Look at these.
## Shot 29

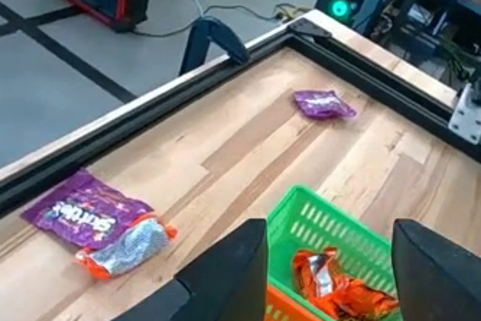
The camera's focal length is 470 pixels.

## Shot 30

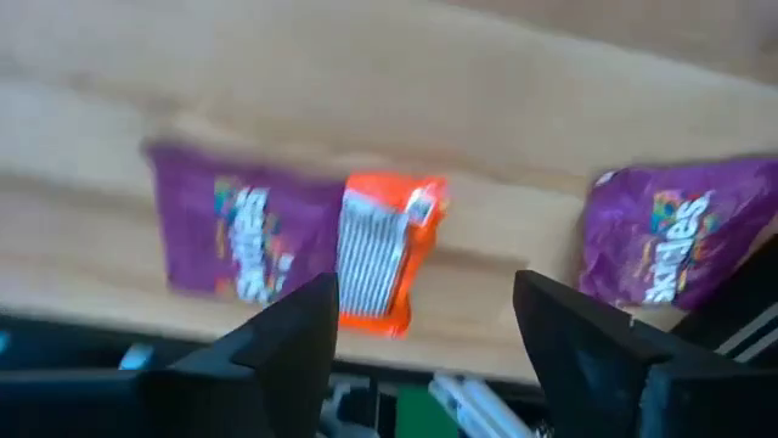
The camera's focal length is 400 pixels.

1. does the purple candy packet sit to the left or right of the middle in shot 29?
Left
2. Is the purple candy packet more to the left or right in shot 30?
Right
